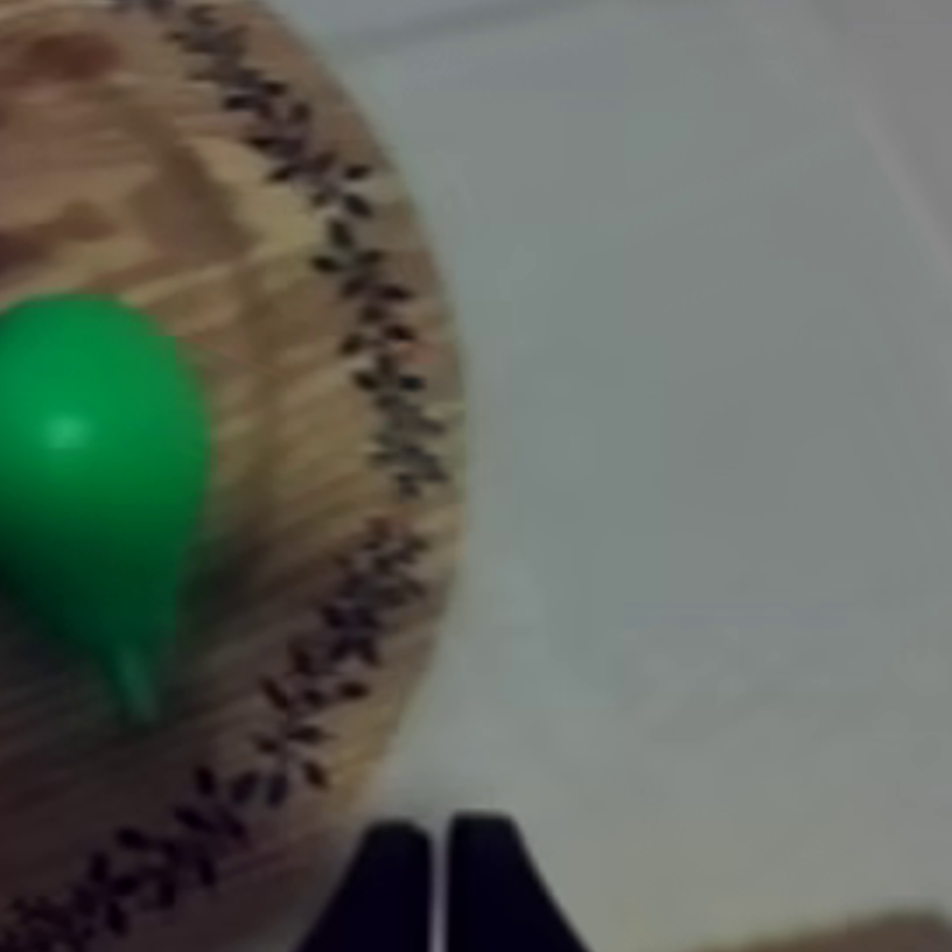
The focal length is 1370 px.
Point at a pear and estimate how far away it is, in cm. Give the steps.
Location: (82, 470)
Edge pixels: (7, 575), (206, 392)
Apparent span = √((206 - 7)² + (575 - 392)²) = 270 px
Physical span ≈ 5.7 cm
Distance = focal length × physical span / apparent span = 1370 × 5.7 / 270 = 28.9 cm
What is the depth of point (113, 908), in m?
0.29
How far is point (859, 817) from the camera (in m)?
0.40
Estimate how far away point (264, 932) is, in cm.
31.4
